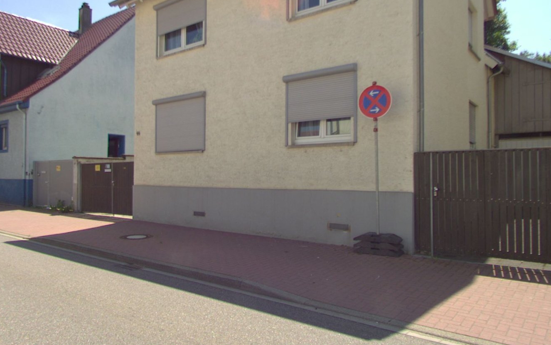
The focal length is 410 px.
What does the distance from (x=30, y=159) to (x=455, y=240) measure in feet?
53.5

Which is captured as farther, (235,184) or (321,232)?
(235,184)

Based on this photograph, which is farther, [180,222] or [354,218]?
[180,222]

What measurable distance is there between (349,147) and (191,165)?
442 centimetres

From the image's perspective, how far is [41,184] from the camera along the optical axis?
53.2ft

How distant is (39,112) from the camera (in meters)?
16.8

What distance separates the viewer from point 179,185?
11.1 m

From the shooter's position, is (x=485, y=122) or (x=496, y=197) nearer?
(x=496, y=197)

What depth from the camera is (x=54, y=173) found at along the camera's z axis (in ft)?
51.1

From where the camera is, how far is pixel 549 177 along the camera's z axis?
669 centimetres

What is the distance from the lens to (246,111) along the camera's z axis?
983 cm

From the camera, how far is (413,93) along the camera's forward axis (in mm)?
7704

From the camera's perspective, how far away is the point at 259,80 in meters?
9.64

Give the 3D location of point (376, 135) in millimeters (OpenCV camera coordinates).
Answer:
(1850, -673, 8039)

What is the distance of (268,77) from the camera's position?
952cm

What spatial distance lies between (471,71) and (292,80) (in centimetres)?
567

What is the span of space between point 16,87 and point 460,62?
19024 mm

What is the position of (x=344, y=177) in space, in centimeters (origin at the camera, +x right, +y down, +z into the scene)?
(134, 9, 844)

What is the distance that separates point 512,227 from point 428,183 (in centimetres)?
135

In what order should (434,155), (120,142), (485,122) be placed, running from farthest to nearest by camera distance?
(120,142)
(485,122)
(434,155)

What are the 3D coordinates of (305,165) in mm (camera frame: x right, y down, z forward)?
(605, -156, 8940)

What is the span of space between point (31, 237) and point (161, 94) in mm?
5044

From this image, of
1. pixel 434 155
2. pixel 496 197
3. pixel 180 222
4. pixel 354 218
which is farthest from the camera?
pixel 180 222
